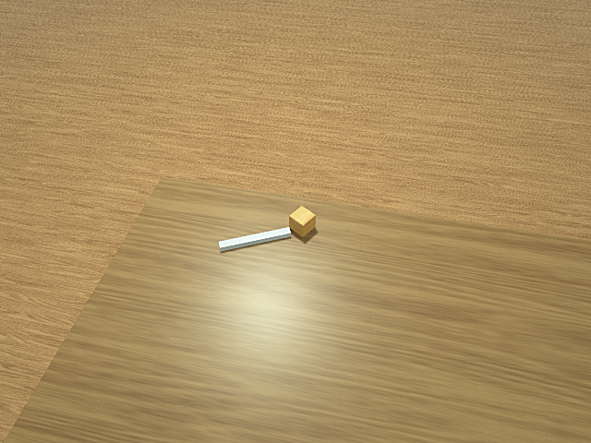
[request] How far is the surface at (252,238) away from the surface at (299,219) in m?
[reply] 0.112
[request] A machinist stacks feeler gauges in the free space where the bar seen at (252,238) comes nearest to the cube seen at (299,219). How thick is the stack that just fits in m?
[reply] 0.006
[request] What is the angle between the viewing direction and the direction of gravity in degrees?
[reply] 40
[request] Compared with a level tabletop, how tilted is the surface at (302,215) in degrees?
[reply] 0
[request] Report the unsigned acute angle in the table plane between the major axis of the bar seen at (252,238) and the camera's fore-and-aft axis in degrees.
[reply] 76
